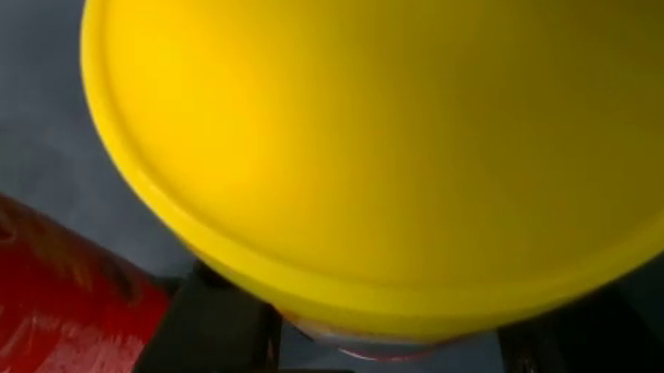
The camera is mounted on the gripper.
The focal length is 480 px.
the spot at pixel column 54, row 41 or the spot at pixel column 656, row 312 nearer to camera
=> spot at pixel column 656, row 312
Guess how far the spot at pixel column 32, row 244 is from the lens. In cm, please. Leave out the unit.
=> 13
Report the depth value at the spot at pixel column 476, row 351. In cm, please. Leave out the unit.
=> 24
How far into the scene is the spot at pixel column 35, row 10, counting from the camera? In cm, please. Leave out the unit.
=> 36
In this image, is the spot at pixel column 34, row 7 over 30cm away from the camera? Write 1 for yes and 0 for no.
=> 1
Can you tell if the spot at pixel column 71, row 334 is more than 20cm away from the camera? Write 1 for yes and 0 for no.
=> 0
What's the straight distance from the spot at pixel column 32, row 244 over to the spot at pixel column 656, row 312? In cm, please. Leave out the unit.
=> 27
